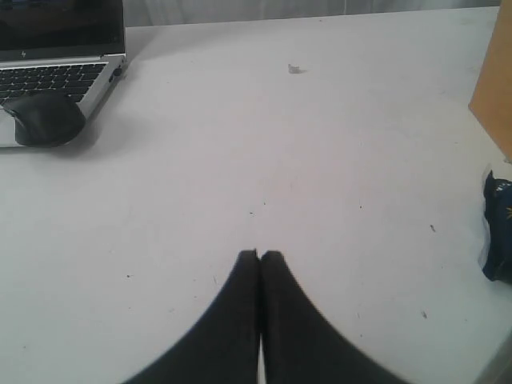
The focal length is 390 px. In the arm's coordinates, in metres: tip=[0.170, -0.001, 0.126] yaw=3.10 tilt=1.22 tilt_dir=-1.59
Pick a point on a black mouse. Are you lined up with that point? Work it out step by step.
Black mouse: at (44, 120)
Going straight down, the gripper lands: below the image
Error right in the image: about -0.204 m
Error up in the image: about 0.244 m
Image right, in the arm's axes = (cos(yaw), sin(yaw)) = (cos(3.10), sin(3.10)) = (-0.999, 0.042)
Image up, in the arm's axes = (-sin(yaw), cos(yaw)) = (-0.042, -0.999)
Move = error right * image right + error up * image up = -0.204 * (-0.999, 0.042) + 0.244 * (-0.042, -0.999) = (0.194, -0.252) m
New position = tip + move = (0.170, -0.001) + (0.194, -0.252) = (0.364, -0.253) m
Distance to move = sqrt(0.194^2 + (-0.252)^2) = 0.318 m
Lined up (within 0.02 m)? 0.318 >= 0.02, so no
